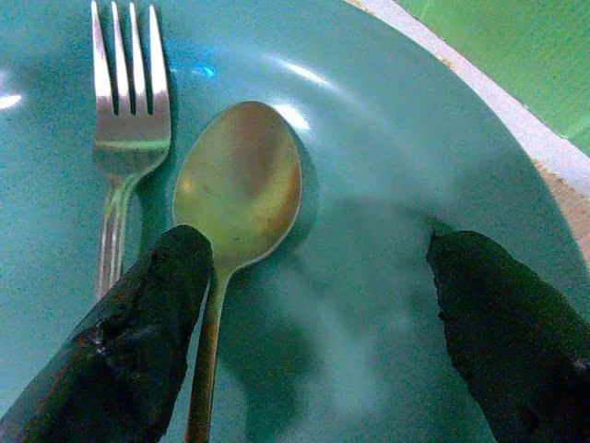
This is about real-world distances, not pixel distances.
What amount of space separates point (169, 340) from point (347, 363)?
5.1 cm

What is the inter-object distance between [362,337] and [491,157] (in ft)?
0.21

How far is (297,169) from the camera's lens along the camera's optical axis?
115 mm

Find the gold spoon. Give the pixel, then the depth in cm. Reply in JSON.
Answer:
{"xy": [235, 198], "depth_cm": 10.7}

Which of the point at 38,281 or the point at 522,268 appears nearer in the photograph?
the point at 522,268

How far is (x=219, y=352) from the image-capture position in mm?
100

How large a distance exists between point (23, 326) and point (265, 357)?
6.3 centimetres

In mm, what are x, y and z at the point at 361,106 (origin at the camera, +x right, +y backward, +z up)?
(22, -119, 35)

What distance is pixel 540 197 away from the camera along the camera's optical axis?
10.3 centimetres

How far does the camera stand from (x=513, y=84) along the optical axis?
130mm

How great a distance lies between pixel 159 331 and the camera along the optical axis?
0.07 m

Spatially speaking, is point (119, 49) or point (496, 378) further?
point (119, 49)

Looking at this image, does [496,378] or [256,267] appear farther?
[256,267]

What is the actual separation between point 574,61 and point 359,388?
11.5 centimetres

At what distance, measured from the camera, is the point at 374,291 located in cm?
10.7

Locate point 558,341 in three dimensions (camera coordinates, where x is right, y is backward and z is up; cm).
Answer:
(4.3, -6.1, -2.0)

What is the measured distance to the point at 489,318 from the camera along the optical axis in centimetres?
7.4

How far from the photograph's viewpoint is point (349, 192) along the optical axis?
4.62 inches
